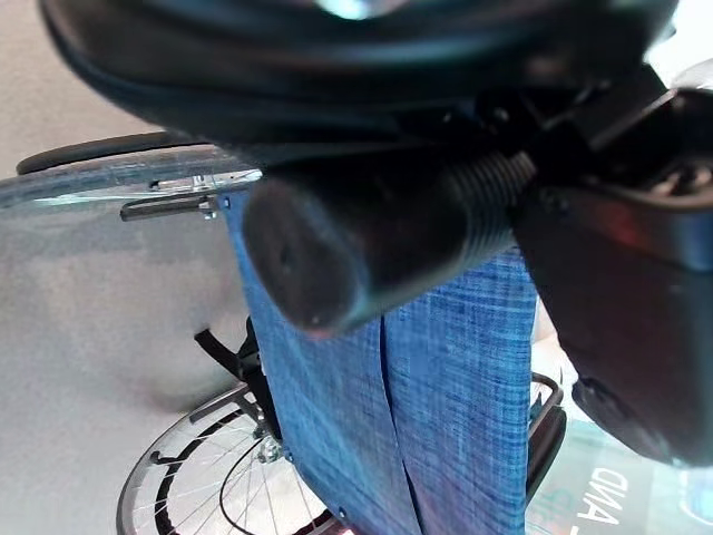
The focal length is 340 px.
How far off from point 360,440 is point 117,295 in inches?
22.85

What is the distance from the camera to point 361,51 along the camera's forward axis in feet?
0.14

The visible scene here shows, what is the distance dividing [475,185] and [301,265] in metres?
0.04

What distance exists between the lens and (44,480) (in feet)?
1.90

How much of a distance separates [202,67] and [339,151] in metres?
0.03

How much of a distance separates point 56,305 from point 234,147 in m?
0.74

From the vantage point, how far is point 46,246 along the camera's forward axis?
0.56m

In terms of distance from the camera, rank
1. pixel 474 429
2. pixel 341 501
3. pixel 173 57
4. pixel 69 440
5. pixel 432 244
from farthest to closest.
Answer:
pixel 69 440 → pixel 341 501 → pixel 474 429 → pixel 432 244 → pixel 173 57

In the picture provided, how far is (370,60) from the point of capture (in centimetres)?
4.5

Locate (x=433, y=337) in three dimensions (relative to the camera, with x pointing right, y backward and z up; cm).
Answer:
(3.9, -21.9, -3.9)

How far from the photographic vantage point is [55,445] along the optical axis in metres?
0.59

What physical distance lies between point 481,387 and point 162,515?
2.072 ft

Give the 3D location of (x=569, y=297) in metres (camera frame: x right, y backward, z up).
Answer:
(0.037, -0.063, -0.004)

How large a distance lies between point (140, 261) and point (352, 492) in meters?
0.59

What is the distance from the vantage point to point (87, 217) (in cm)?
59.6

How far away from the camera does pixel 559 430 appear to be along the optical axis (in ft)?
1.74

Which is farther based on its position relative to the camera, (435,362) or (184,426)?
(184,426)

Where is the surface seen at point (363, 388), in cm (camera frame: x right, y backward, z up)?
(-0.9, -29.8, -9.9)

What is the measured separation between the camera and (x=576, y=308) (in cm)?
6.3

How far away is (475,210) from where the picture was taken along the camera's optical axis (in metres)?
0.07

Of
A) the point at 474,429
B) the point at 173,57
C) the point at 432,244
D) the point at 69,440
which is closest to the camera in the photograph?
the point at 173,57

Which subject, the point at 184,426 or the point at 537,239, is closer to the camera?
the point at 537,239
